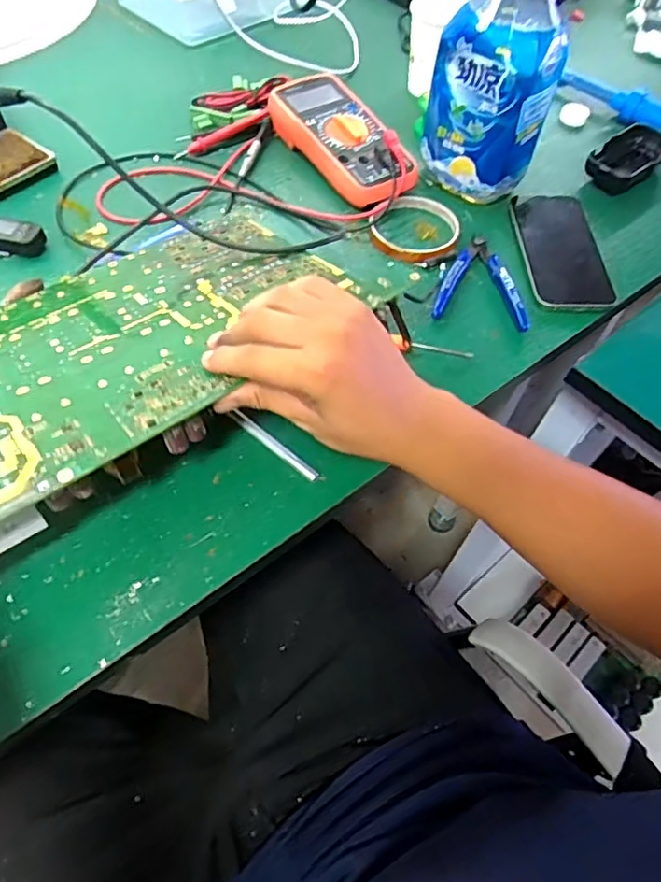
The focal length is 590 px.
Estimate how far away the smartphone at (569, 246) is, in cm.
54.0
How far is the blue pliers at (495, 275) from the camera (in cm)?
50.6
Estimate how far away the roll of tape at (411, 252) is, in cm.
54.0
